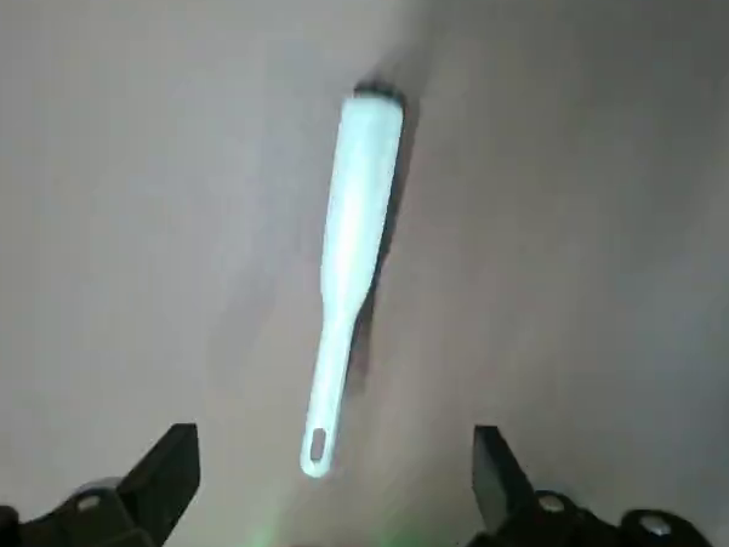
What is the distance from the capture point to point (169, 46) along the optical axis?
320 mm

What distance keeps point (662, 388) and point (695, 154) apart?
203mm

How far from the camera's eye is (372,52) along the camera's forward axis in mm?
314

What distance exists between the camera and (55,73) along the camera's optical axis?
0.331 metres

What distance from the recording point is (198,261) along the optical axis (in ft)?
1.257

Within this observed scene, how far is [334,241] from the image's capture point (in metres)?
0.326

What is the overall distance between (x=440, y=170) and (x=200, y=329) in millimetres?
243

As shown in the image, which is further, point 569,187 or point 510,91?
point 569,187

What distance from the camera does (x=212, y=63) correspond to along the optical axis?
0.323m

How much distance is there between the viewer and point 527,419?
16.90 inches

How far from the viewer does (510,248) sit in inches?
14.33

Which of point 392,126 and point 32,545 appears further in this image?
point 392,126

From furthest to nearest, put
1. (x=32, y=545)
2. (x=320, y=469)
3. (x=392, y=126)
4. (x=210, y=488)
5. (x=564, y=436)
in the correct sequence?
(x=210, y=488)
(x=564, y=436)
(x=320, y=469)
(x=392, y=126)
(x=32, y=545)

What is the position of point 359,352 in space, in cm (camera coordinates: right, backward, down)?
(-0.4, -40.9, 6.9)

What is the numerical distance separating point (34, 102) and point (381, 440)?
0.399 meters

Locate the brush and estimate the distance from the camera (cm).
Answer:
(356, 224), 31.8 cm

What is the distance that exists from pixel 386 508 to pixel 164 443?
0.420 meters

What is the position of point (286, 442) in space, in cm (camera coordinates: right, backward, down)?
(-7.6, -45.6, 16.5)
